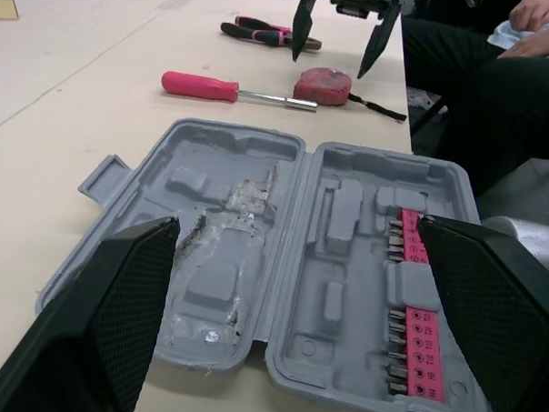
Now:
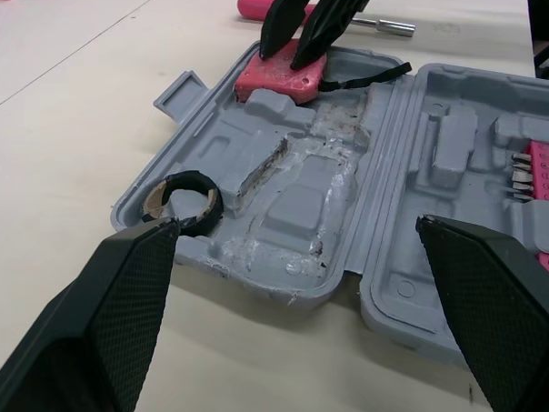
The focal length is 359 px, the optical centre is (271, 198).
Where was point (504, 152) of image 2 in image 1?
[383, 218]
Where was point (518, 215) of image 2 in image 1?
[392, 274]
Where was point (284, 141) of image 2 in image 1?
[202, 218]
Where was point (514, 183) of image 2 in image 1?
[390, 246]
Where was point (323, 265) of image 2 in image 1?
[237, 333]
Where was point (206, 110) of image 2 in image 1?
[130, 190]
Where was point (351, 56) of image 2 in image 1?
[261, 135]
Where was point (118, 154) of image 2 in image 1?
[42, 235]
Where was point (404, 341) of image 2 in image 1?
[303, 396]
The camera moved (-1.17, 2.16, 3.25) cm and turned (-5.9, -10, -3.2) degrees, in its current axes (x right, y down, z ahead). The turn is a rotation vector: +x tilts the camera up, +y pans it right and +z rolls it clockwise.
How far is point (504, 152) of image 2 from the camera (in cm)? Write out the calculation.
Match in image 1: (383, 218)
Lens distortion: small
Corrected for the turn = (383, 218) rotated by (5.9, 10, 3.2) degrees = (456, 190)
Shift in x = 456 - 504 = -48 px
Pixels from centre = 456 - 271 = 185 px
Depth = (focal length * move right - pixels from centre * move ahead) / shift = (359 * (-1.17) - 185 * 3.25) / (-48) = (-420.03 - 601.25) / (-48) = -1021.28 / (-48) = 21.3 cm
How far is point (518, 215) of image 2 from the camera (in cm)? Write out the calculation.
Match in image 1: (392, 274)
Lens distortion: small
Corrected for the turn = (392, 274) rotated by (5.9, 10, 3.2) degrees = (460, 249)
Shift in x = 460 - 518 = -58 px
Pixels from centre = 460 - 271 = 189 px
Depth = (focal length * move right - pixels from centre * move ahead) / shift = (359 * (-1.17) - 189 * 3.25) / (-58) = (-420.03 - 614.25) / (-58) = -1034.28 / (-58) = 17.8 cm
